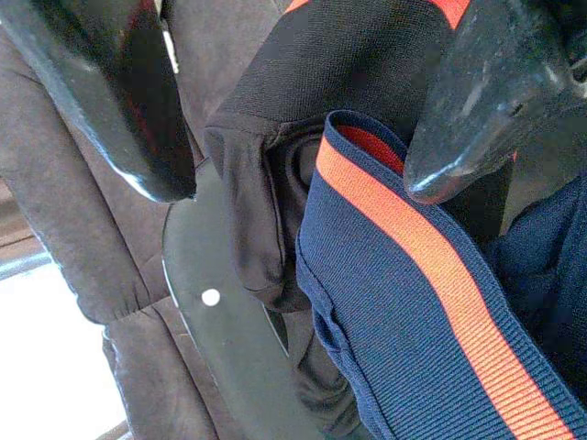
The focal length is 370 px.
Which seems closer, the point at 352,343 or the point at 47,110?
the point at 352,343

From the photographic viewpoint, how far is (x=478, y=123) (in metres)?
0.066

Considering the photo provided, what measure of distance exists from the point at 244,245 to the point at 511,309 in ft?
0.479

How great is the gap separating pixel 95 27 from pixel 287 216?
5.77 inches

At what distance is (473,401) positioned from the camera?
0.332 feet

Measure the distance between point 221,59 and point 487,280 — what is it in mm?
747

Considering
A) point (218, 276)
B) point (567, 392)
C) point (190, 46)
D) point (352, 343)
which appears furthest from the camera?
point (190, 46)

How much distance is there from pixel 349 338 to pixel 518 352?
0.063 metres

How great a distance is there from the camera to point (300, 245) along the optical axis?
159 millimetres

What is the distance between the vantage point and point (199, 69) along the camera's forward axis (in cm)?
79.7

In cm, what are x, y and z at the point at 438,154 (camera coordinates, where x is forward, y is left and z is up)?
(8.1, -3.2, 1.5)

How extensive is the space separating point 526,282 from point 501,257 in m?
0.010

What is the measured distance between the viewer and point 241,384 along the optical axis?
1.318ft

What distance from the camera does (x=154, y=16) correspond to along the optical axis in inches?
2.66

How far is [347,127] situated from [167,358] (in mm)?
937

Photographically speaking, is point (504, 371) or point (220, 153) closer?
point (504, 371)

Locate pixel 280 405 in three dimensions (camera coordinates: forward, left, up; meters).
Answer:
(0.391, 0.012, -0.196)

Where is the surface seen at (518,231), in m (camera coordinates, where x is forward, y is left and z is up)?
(0.107, -0.067, -0.002)

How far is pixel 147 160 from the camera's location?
7.4 centimetres

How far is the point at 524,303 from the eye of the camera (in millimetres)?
107

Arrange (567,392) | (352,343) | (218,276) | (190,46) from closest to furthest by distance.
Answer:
(567,392)
(352,343)
(218,276)
(190,46)

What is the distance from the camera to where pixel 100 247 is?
963 millimetres

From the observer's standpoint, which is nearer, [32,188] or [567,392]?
[567,392]
